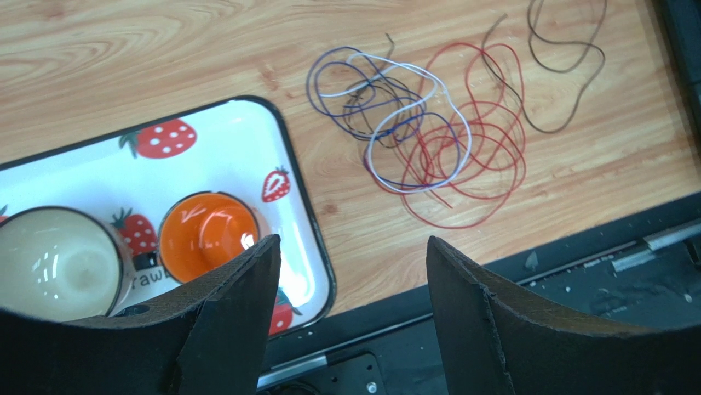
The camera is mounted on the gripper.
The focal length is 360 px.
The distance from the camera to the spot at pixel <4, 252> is 32 cm.
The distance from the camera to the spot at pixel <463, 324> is 10 cm.
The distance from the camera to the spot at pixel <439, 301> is 13 cm.
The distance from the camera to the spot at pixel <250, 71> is 42 cm.
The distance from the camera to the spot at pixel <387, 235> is 41 cm.
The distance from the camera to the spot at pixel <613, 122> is 45 cm.
